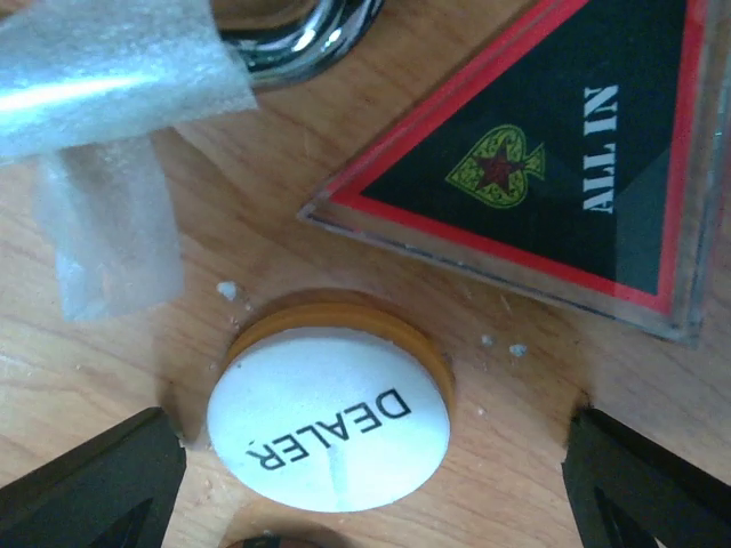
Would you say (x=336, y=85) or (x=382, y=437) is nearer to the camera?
(x=336, y=85)

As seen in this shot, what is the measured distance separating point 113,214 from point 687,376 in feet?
0.360

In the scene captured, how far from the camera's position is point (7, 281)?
0.267 feet

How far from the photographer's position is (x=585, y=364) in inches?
3.43

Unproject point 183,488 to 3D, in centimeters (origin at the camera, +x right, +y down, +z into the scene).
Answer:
(-4.4, 5.2, 10.7)

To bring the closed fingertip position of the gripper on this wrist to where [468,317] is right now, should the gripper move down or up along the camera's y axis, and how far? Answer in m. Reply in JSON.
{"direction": "up", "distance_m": 0.026}

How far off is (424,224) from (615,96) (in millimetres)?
32

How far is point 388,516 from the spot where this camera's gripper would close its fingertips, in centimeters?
3.0

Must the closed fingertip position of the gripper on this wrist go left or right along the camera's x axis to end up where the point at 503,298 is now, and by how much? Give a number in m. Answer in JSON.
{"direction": "right", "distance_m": 0.024}

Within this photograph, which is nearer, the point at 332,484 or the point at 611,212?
the point at 611,212

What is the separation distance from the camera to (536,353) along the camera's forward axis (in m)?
0.086

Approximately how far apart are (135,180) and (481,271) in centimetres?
5.7

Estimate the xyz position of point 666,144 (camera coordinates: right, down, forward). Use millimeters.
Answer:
(44, -19, 65)

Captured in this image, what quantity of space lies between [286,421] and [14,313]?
0.056m

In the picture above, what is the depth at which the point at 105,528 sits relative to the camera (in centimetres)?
6.9

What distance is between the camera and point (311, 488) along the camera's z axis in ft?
0.308

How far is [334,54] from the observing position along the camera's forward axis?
2.21 inches

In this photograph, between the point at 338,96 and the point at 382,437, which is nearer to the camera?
the point at 338,96

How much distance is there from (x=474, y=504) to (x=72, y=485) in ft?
0.279

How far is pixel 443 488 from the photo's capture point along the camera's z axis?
0.104 metres

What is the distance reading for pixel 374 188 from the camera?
0.226 feet

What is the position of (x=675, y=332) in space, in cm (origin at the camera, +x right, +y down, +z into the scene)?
(5.7, 1.1, 8.1)

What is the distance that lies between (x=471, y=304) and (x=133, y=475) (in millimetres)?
66

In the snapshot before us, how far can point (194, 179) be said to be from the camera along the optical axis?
7.2 centimetres

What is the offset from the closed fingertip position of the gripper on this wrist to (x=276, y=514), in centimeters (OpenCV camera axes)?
(-2.3, 2.6, 1.5)
